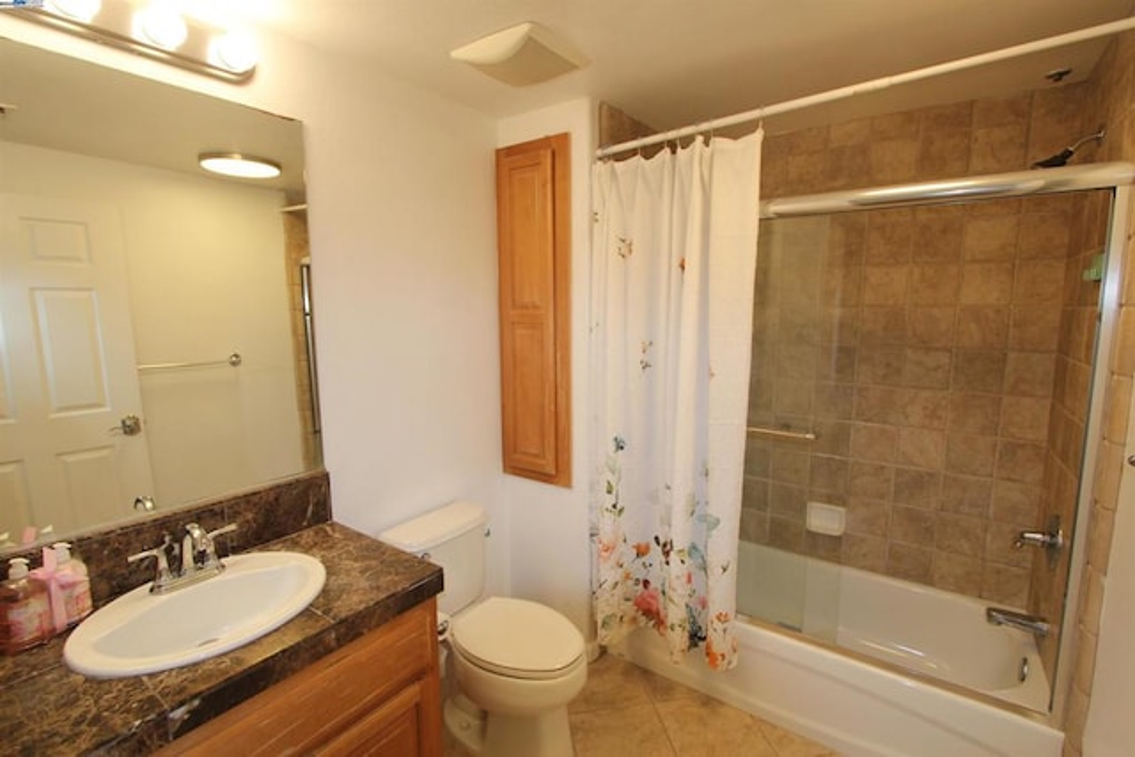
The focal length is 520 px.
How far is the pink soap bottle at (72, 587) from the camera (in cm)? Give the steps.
Edges: (65, 542), (73, 625)
Real size: about 18.1 cm
Apparent size = sqrt((73 - 65)^2 + (625 - 542)^2) = 83 px
Distance = focal length * real size / apparent size = 520 * 18.1 / 83 = 113.4 cm
